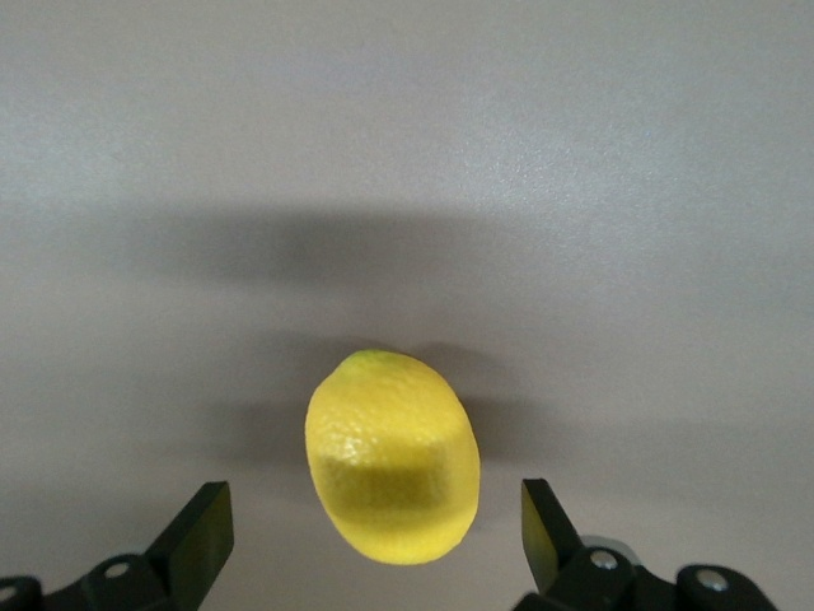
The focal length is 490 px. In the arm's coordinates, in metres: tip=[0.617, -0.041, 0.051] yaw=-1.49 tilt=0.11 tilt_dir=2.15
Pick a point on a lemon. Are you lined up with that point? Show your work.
Lemon: pixel (394, 461)
Where the gripper would land: (377, 486)
Error right in the picture ~ 0.006 m
Error up in the picture ~ 0.013 m
Picture right, in the arm's axes = (cos(yaw), sin(yaw)) = (cos(-1.49), sin(-1.49)) = (0.081, -0.997)
Picture up, in the arm's axes = (-sin(yaw), cos(yaw)) = (0.997, 0.081)
Move = error right * picture right + error up * picture up = 0.006 * (0.081, -0.997) + 0.013 * (0.997, 0.081) = (0.013, -0.005) m
Target = tip + move = (0.617, -0.041) + (0.013, -0.005) = (0.630, -0.046) m
Distance to move = sqrt(0.013**2 + (-0.005)**2) = 0.014 m
Lined up (within 0.02 m)? 0.014 < 0.02, so yes
